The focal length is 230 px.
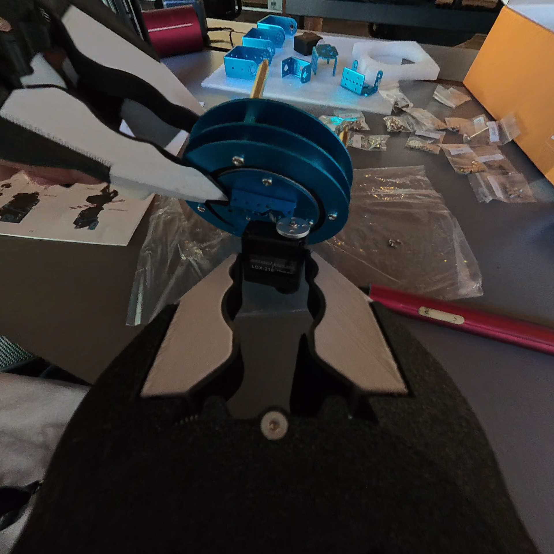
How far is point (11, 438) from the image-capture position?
0.15 metres

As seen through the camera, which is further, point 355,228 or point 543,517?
point 355,228

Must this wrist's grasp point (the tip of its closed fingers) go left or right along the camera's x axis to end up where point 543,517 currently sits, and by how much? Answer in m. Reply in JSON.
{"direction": "right", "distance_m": 0.149}

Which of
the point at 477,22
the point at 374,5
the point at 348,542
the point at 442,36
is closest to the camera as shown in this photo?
the point at 348,542

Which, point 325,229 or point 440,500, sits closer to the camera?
point 440,500

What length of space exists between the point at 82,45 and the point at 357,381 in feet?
0.63

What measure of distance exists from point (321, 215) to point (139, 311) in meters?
0.17

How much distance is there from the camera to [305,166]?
4.63 inches

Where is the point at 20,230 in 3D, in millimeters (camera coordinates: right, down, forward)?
(-263, -48, 239)

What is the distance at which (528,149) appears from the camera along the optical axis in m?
0.28

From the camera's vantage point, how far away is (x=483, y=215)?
240mm

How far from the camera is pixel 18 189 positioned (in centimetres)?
26.7

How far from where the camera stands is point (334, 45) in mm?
467

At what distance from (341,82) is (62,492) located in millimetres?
504

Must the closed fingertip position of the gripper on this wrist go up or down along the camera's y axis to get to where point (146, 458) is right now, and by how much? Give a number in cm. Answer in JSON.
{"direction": "down", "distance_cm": 5.1}

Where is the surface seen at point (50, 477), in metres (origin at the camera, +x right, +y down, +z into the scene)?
(-0.046, 0.041, 0.047)

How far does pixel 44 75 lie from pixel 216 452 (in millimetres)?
189

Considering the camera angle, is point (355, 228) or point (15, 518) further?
point (355, 228)

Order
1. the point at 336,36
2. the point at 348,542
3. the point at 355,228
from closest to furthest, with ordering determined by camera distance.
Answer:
the point at 348,542
the point at 355,228
the point at 336,36

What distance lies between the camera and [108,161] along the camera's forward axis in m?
0.11

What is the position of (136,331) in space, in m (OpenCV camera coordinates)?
(-0.113, 0.044, 0.186)

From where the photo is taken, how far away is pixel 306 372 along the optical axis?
0.17 m

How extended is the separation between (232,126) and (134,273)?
0.538ft

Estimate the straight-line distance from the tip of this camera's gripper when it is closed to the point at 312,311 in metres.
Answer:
0.06

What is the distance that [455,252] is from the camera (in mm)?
215

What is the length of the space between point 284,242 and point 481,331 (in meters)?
0.16

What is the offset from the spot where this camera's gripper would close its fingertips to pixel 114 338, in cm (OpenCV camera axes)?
(-12.7, 6.4, 3.2)
